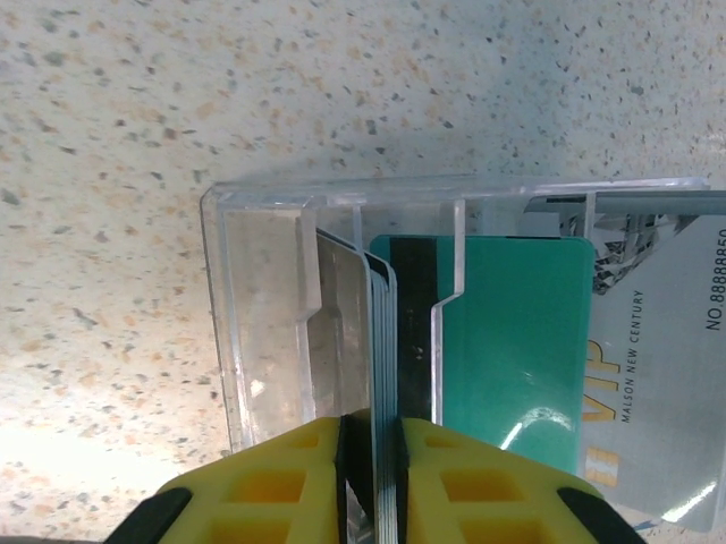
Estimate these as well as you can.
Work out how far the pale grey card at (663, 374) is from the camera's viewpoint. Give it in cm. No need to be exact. 12
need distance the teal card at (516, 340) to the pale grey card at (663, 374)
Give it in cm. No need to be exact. 4
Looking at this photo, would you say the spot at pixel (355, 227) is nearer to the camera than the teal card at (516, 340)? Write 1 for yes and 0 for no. 0
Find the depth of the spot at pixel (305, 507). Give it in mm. 59
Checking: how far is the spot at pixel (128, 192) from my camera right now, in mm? 117
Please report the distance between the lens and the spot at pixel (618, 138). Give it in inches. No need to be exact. 7
